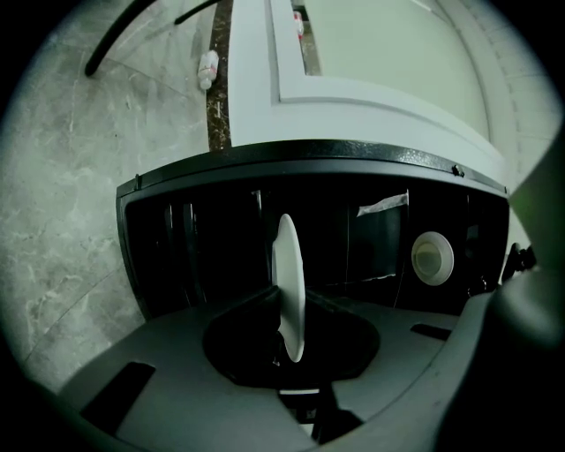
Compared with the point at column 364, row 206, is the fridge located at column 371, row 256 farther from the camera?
Yes.
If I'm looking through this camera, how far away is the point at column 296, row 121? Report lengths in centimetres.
The point at column 296, row 121 sits about 39.0 cm away.
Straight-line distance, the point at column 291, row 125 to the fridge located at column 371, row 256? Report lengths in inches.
Roughly 20.4 in in a straight line.
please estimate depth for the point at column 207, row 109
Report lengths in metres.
Estimated at 0.363 m.
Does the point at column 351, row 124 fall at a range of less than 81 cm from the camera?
Yes.
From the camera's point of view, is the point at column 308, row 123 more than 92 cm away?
No.
